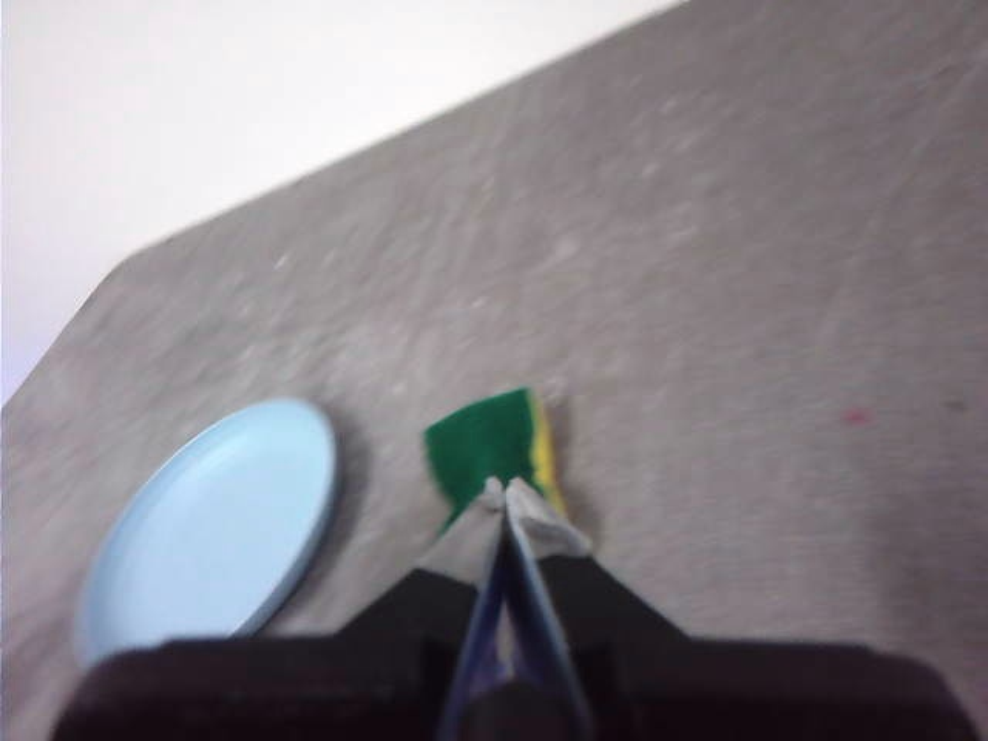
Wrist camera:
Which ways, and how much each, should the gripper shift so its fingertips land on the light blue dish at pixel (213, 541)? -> left: 191 mm / down: 199 mm / forward: 272 mm
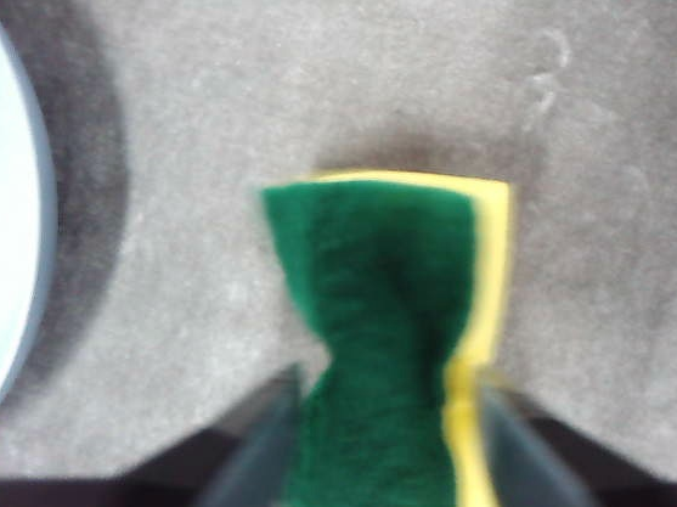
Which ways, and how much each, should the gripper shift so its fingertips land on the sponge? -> right: 2 mm / up: 23 mm / forward: 21 mm
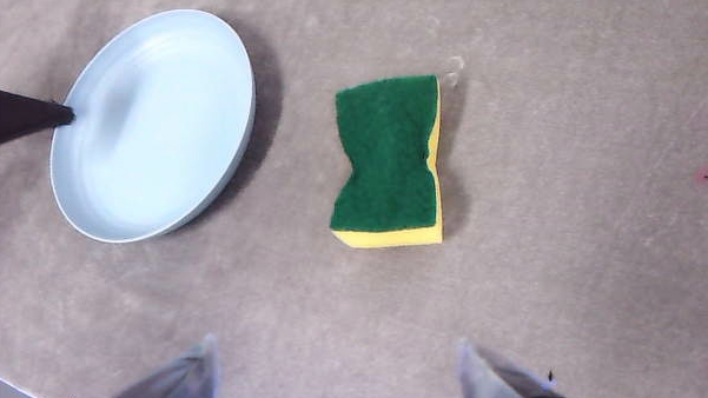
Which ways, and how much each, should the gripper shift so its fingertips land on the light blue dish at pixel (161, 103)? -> left: 148 mm / up: 27 mm / forward: 345 mm
